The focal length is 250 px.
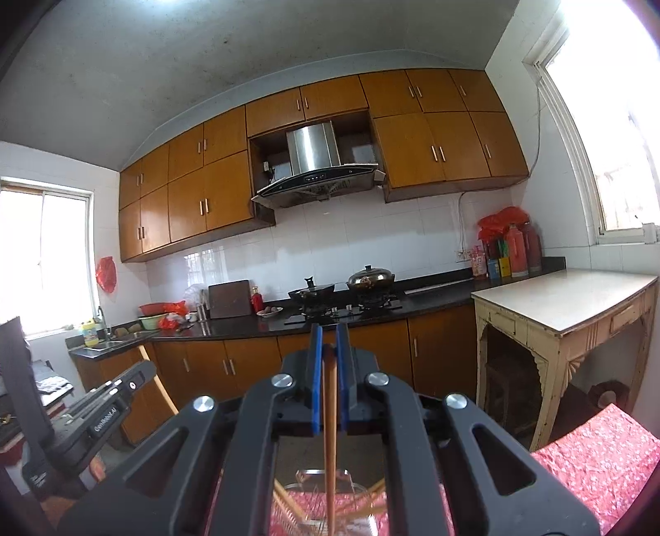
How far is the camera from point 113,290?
1.69 m

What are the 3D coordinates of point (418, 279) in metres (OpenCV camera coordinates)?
(0.653, 0.073, 1.774)

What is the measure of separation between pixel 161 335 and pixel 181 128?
174.3cm

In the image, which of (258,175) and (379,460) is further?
(258,175)

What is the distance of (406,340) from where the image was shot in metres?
1.28

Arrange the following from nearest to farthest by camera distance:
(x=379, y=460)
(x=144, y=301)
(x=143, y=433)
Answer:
(x=379, y=460), (x=143, y=433), (x=144, y=301)

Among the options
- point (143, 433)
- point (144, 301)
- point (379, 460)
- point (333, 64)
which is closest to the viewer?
point (379, 460)

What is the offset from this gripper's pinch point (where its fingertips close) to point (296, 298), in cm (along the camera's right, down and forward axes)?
(-20.7, 14.7, 144.0)

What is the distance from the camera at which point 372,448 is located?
1.13 m

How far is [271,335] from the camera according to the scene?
4.570 feet

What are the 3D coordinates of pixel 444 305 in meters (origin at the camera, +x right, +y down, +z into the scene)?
(0.611, 0.191, 1.243)

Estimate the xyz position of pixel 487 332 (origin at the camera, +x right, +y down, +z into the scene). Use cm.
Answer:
(82.8, 33.3, 111.1)

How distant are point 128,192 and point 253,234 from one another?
1.42 m

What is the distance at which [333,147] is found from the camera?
156.7 centimetres

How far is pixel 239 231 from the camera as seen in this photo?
72.69 inches

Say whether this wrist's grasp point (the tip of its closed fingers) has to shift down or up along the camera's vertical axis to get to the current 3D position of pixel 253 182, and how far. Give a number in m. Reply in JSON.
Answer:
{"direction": "up", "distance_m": 0.624}

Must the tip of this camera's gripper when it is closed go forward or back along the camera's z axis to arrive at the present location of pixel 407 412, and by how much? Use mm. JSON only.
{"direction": "back", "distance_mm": 68}

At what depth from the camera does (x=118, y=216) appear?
1823mm

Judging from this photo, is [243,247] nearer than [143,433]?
No

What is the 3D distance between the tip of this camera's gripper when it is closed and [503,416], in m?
1.24

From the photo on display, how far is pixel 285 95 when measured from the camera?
1.52m

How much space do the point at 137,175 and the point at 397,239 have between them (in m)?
2.41

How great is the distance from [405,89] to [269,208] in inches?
52.66

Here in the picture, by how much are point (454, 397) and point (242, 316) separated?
6.628ft

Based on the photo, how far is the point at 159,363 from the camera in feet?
5.11

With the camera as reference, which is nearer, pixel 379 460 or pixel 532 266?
pixel 379 460

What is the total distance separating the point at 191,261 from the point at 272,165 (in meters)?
1.13
